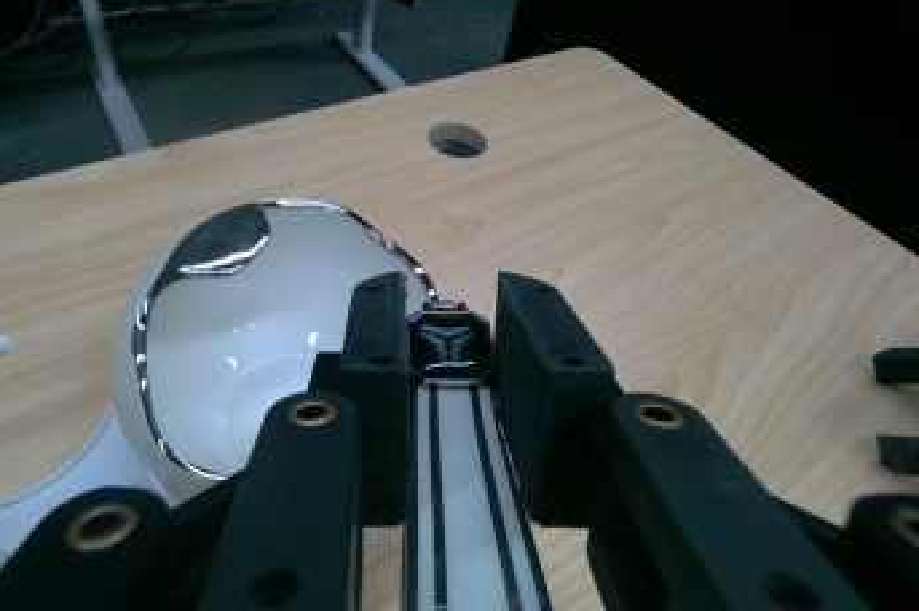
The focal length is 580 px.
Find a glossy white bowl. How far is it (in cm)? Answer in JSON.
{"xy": [245, 333], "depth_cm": 27.4}
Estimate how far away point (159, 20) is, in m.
1.870
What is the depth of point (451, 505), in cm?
7.9
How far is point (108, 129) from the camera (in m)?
1.473
